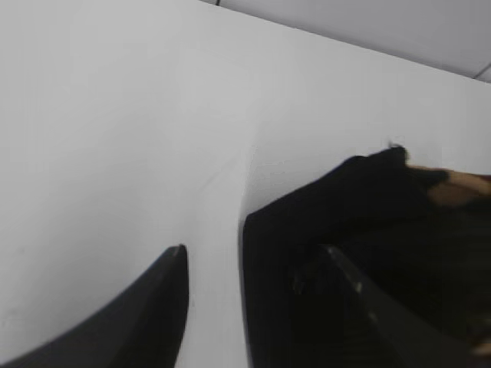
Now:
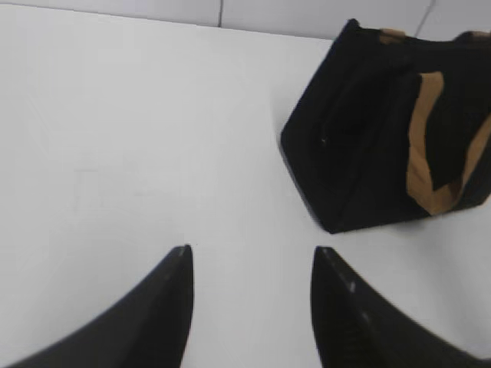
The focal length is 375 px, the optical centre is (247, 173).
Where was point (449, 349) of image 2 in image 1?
on the gripper
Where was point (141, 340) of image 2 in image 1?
on the gripper
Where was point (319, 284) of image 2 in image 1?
on the gripper
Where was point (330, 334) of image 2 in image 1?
on the gripper
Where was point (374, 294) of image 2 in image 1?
on the gripper
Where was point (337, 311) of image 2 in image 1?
on the gripper
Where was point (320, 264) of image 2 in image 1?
on the gripper
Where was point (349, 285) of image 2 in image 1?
on the gripper
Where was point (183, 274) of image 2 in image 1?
on the gripper
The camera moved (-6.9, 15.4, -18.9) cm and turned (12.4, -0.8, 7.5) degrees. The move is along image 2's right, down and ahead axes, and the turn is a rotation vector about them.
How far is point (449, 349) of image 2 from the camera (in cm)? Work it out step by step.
Same point in image 1: it moves with the camera, so can't triangulate
Depth by eye: about 6.8 cm
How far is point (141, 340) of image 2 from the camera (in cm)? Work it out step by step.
Same point in image 1: it moves with the camera, so can't triangulate
Depth by eye: about 6.9 cm
